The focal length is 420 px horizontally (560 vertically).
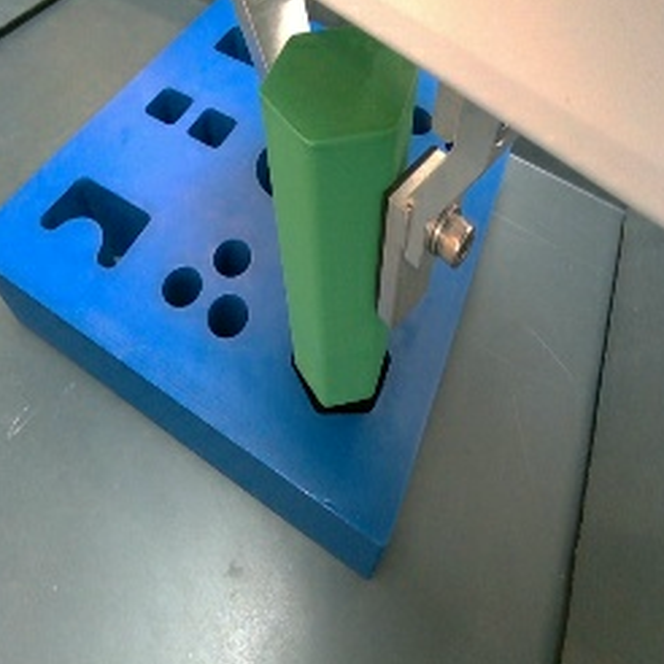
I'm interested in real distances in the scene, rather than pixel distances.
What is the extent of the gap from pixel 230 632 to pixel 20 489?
0.118 meters

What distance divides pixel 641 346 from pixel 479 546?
12.7cm

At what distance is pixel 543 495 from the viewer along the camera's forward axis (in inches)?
8.46

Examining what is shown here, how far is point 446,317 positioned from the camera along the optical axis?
19.9 cm

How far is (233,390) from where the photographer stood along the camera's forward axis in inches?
6.95

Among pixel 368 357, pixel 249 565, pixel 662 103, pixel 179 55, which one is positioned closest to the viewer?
pixel 662 103

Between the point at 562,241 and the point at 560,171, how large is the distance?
0.174ft

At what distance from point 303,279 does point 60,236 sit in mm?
146

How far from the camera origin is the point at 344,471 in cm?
16.5

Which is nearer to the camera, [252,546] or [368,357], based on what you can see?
[368,357]

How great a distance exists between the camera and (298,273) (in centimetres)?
14.0

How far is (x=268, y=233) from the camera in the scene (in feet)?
0.704

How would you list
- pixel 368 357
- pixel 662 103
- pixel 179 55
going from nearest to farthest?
pixel 662 103 → pixel 368 357 → pixel 179 55

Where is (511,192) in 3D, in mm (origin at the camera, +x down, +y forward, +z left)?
(-77, 310, -133)

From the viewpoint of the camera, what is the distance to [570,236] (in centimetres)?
29.4

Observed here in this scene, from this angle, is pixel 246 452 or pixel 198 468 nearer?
pixel 246 452

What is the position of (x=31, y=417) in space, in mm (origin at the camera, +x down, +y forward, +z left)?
(34, 220, 159)

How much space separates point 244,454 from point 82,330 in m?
0.086

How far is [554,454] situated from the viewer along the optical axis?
225 mm

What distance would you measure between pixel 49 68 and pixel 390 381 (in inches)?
14.24

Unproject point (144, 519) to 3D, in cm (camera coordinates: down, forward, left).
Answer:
(6.8, 20.1, 9.0)

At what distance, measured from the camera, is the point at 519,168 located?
32.2 centimetres

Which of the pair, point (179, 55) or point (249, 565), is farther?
point (179, 55)
